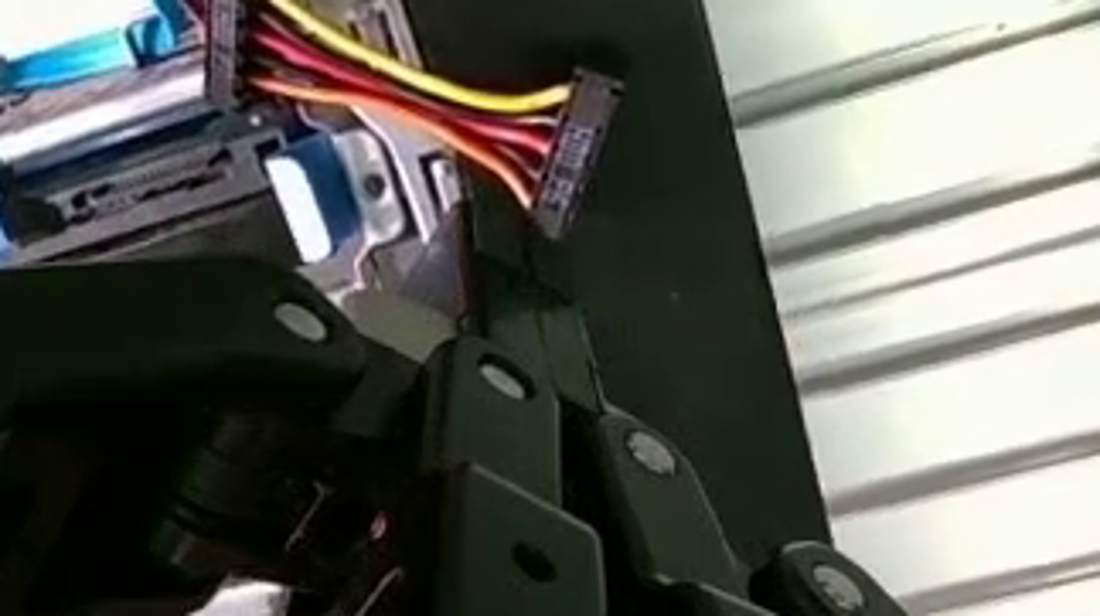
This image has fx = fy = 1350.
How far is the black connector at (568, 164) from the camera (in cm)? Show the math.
Actual size ≈ 2.0 cm
Edge pixels: (544, 230), (601, 77)
Apparent size = √((601 − 544)² + (230 − 77)²) = 163 px
Depth = focal length × actual size / apparent size = 1350 × 2.0 / 163 = 16.6 cm
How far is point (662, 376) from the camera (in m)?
0.189
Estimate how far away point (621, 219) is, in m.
0.181
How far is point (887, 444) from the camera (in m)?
0.379
